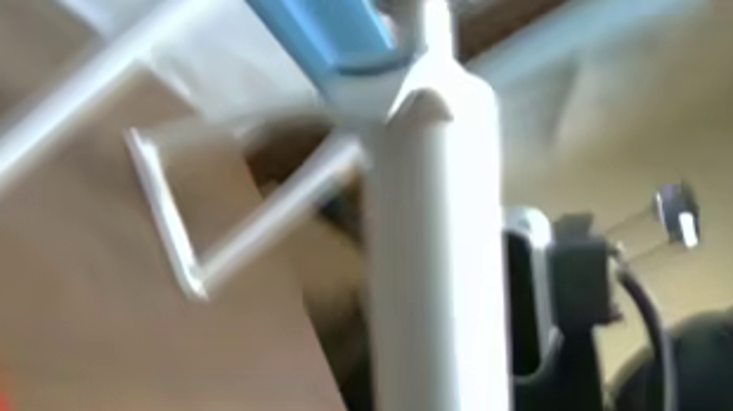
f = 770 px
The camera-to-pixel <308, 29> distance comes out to 557mm.
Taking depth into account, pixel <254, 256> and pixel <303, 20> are 460mm apart.
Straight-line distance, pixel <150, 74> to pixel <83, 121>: 233mm.
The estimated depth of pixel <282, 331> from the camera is 918mm.
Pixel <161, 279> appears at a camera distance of 684mm.
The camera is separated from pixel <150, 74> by 917mm.
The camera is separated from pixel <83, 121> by 697mm.
